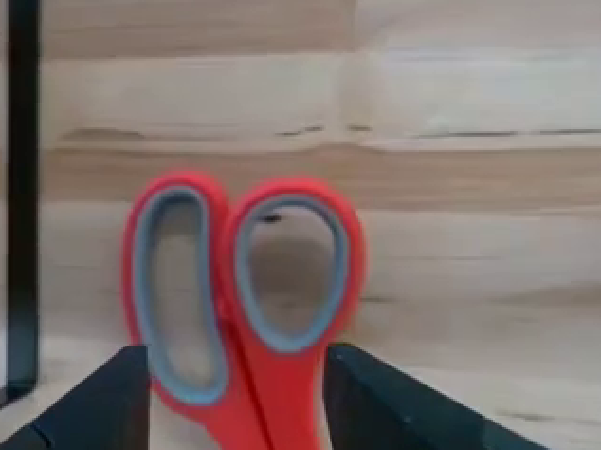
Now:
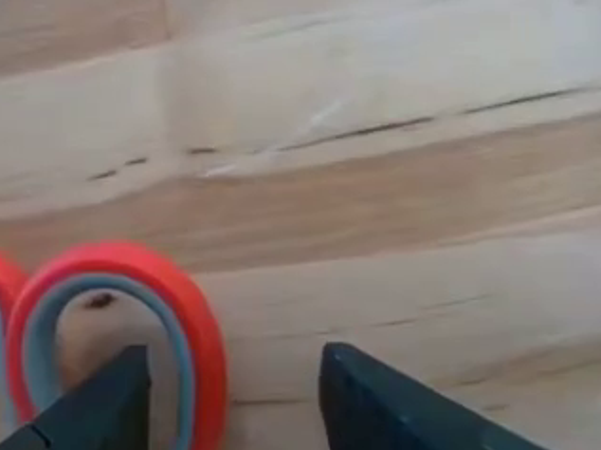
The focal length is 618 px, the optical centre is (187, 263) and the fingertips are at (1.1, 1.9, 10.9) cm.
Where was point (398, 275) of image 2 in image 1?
[476, 229]
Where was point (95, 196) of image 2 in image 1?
[281, 147]
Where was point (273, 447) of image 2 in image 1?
[381, 329]
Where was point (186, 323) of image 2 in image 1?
[350, 240]
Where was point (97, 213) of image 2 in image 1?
[282, 158]
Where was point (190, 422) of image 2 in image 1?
[335, 303]
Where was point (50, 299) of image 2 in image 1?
[249, 209]
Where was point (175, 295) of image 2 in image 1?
[338, 219]
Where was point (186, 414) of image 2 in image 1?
[333, 298]
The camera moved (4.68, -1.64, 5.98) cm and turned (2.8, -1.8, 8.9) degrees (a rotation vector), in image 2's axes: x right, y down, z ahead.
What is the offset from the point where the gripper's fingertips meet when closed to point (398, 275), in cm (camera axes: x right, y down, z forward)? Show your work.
Match in image 1: (476, 229)
Lens distortion: small
Without the rotation = (476, 229) rotated by (-2.8, 1.8, -8.9) degrees = (492, 213)
Shift in x = 492 - 398 = 94 px
Pixels from centre = 492 - 187 = 305 px
Depth = (focal length * move right - pixels from centre * move ahead) / shift = (618 * 4.68 - 305 * 5.98) / 94 = (2892.24 - 1823.9) / 94 = 1068.34 / 94 = 11.4 cm
Right of the camera = (x - centre x) * depth / focal length = (398 - 187) * 11.4 / 618 = 3.9 cm
Down from the camera = (y - centre y) * depth / focal length = (275 - 263) * 11.4 / 618 = 0.2 cm
Offset = (right, down, depth) - fingertips = (3.9, 0.2, 11.4) - (1.1, 1.9, 10.9) = (2.8, -1.7, 0.5) cm
Would the fingertips close on that exact spot? maybe
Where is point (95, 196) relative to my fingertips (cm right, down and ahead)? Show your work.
Match in image 1: (281, 147)
Lens distortion: small
Without the rotation = (281, 147) rotated by (-2.8, 1.8, -8.9) degrees = (283, 163)
Shift in x = 283 - 95 = 188 px
Pixels from centre = 283 - 187 = 96 px
Depth = (focal length * move right - pixels from centre * move ahead) / shift = (618 * 4.68 - 96 * 5.98) / 188 = (2892.24 - 574.08) / 188 = 2318.16 / 188 = 12.3 cm
Right of the camera = (x - centre x) * depth / focal length = (95 - 187) * 12.3 / 618 = -1.8 cm
Down from the camera = (y - centre y) * depth / focal length = (196 - 263) * 12.3 / 618 = -1.3 cm
Offset = (right, down, depth) - fingertips = (-1.8, -1.3, 12.3) - (1.1, 1.9, 10.9) = (-2.9, -3.2, 1.4) cm
Would the fingertips close on that exact spot? no
